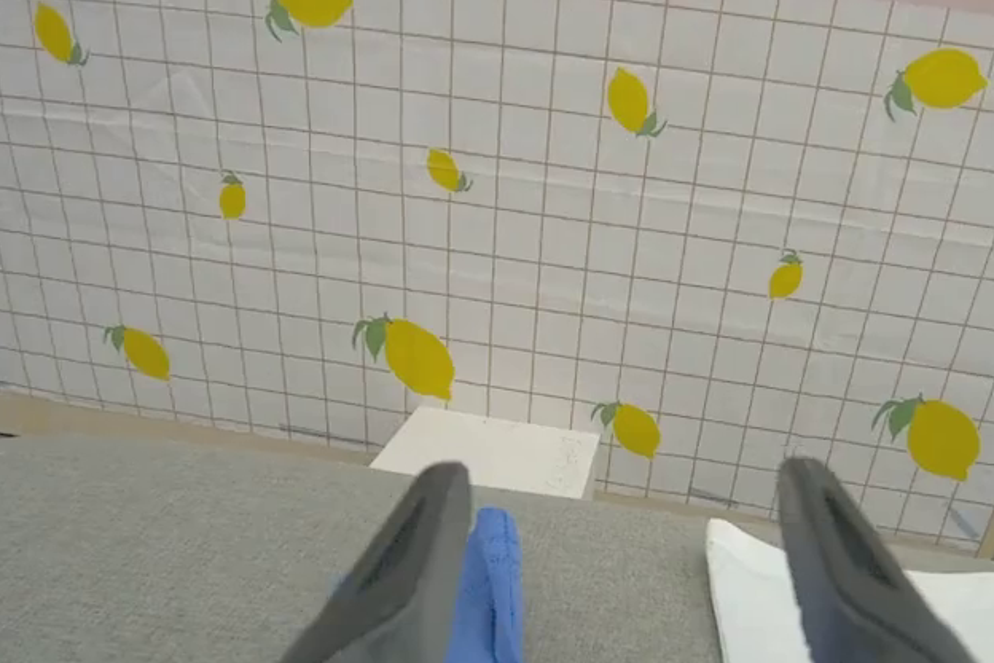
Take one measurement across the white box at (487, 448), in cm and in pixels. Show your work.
Real size ≈ 22.4 cm
Opposite edges: (394, 434), (591, 465)
Size in the image = √((591 - 394)² + (465 - 434)²) = 199 px
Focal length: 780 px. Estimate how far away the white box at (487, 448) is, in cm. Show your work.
Depth = focal length · real size / size in the image = 780 · 22.4 / 199 = 87.8 cm
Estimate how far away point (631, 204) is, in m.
0.80
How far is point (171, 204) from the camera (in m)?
0.86
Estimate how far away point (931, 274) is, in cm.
78.6
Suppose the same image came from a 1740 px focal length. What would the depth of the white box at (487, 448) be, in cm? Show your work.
Depth = focal length · real size / size in the image = 1740 · 22.4 / 199 = 195.9 cm
